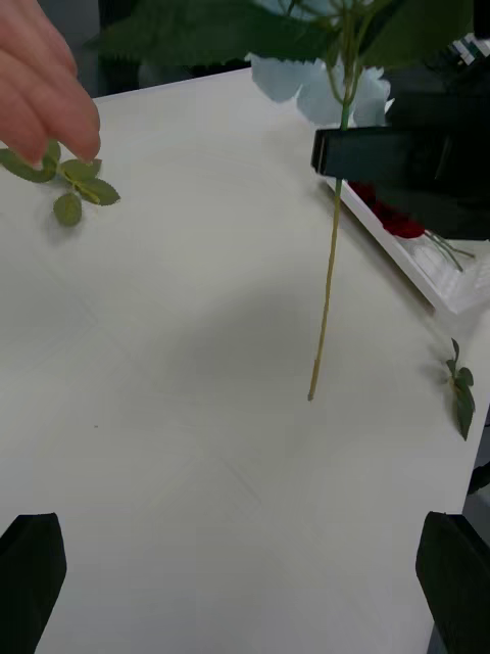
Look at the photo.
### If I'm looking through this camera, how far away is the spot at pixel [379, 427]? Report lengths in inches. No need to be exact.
20 inches

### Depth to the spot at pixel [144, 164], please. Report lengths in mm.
500 millimeters

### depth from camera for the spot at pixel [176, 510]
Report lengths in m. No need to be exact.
0.35 meters

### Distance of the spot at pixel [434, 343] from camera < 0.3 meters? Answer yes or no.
no

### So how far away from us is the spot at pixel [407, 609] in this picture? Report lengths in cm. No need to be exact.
43 centimeters

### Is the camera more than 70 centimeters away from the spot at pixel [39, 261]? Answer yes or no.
no

